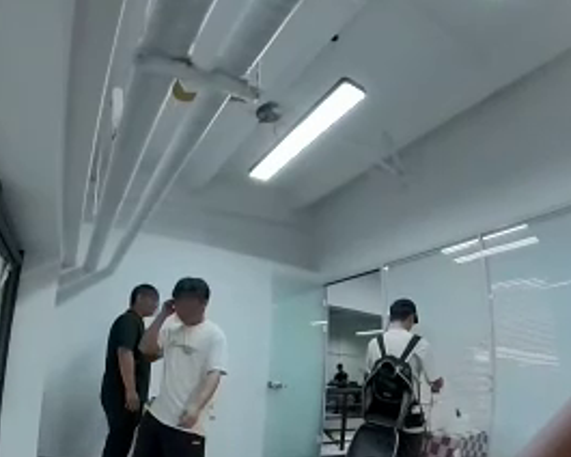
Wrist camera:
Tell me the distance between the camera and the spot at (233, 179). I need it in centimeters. Approximately 404 centimetres.
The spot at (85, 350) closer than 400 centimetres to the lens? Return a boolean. true
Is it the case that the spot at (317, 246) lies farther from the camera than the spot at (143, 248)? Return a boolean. true
